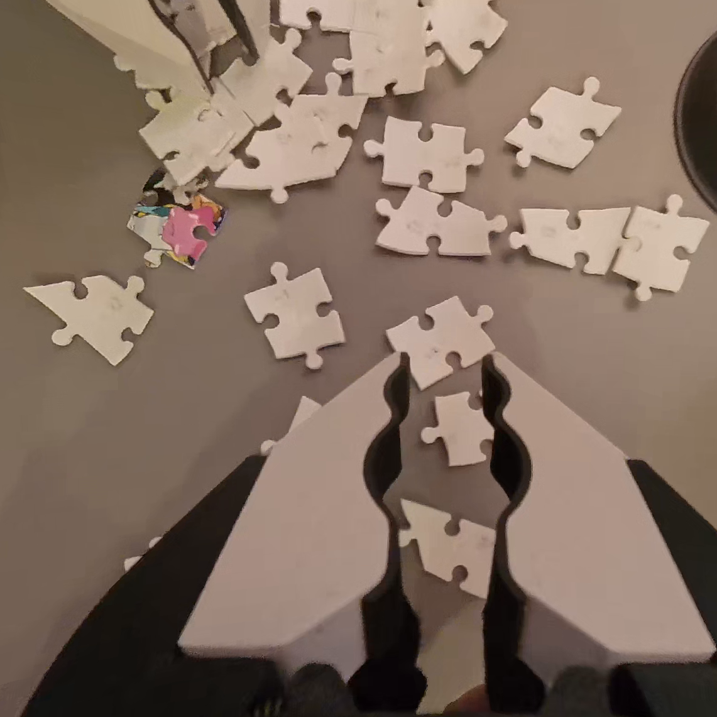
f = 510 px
Comparing the surface at [501, 540] and the surface at [533, 220], the smaller distance from the camera belongs to the surface at [501, 540].
From where the picture was taken, the surface at [105, 38] is about 174 mm away.
Out of the surface at [504, 376] and the surface at [455, 440], closest to the camera is the surface at [504, 376].
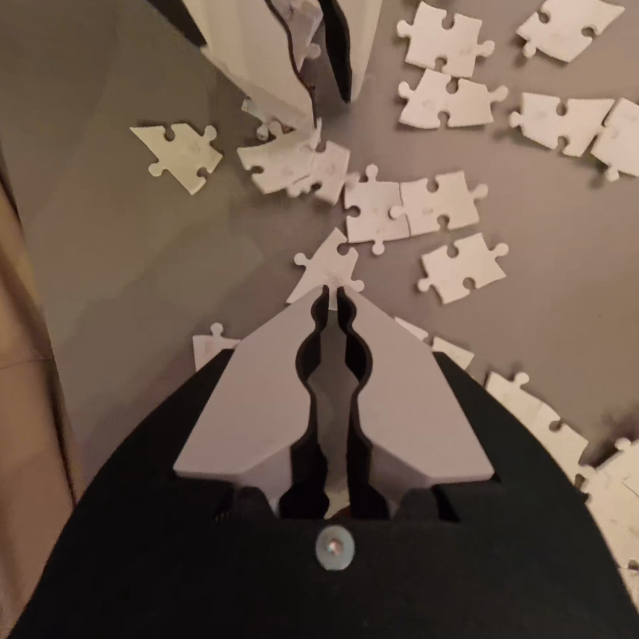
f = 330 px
From where the picture was taken, the surface at [613, 191] is about 141 mm away.
Out of the surface at [403, 50] and the surface at [63, 302], closest to the camera is the surface at [403, 50].
